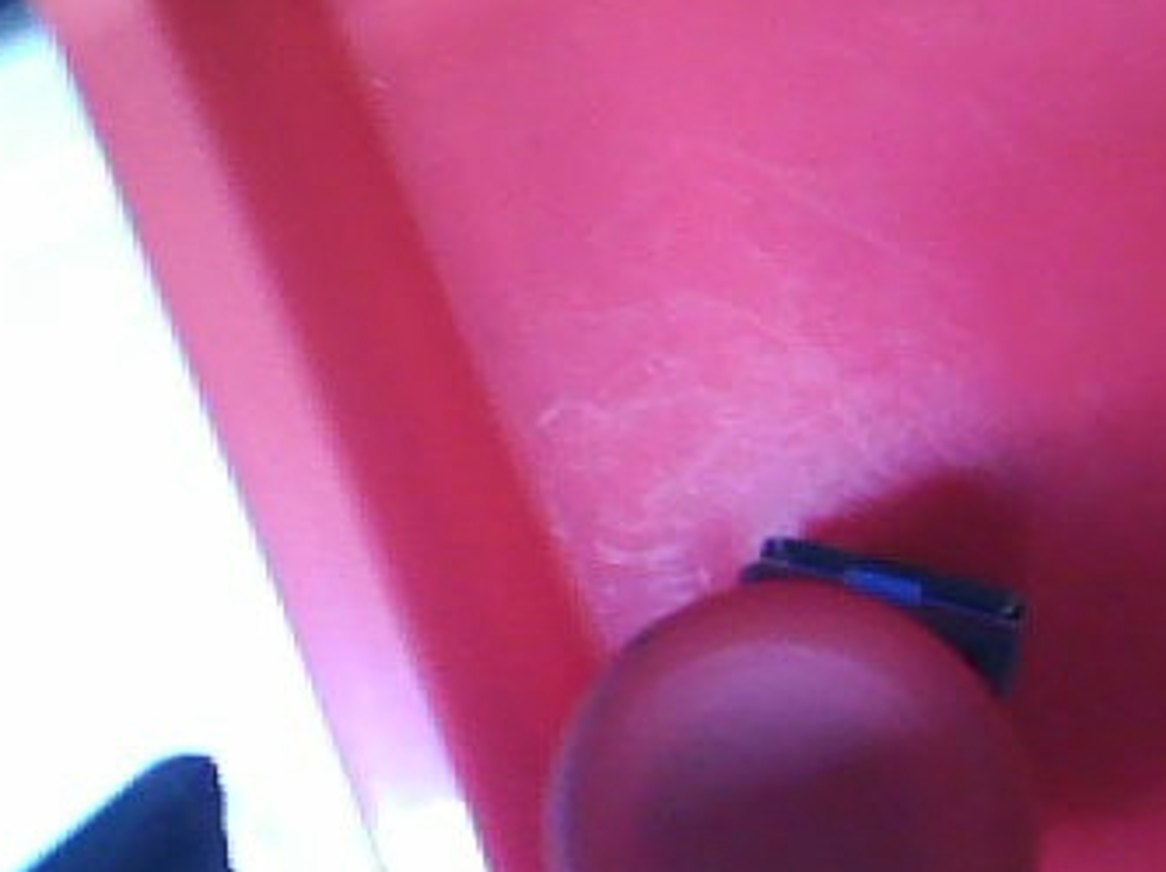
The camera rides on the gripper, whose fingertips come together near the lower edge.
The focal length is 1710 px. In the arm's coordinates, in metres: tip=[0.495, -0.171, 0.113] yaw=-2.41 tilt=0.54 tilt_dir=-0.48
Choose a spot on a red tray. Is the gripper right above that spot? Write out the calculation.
Red tray: pixel (1164, 120)
Where the gripper would land: (753, 866)
Error right in the picture ≈ 0.034 m
Error up in the picture ≈ 0.069 m
Picture right, in the arm's axes = (cos(yaw), sin(yaw)) = (cos(-2.41), sin(-2.41)) = (-0.744, -0.668)
Picture up, in the arm's axes = (-sin(yaw), cos(yaw)) = (0.668, -0.744)
Move = error right · picture right + error up · picture up = 0.034 · (-0.744, -0.668) + 0.069 · (0.668, -0.744) = (0.021, -0.074) m
Goal = tip + move = (0.495, -0.171) + (0.021, -0.074) = (0.516, -0.245) m
Distance to move = √(0.021² + (-0.074)²) = 0.077 m
Lined up (within 0.02 m)? 0.077 ≥ 0.02, so no
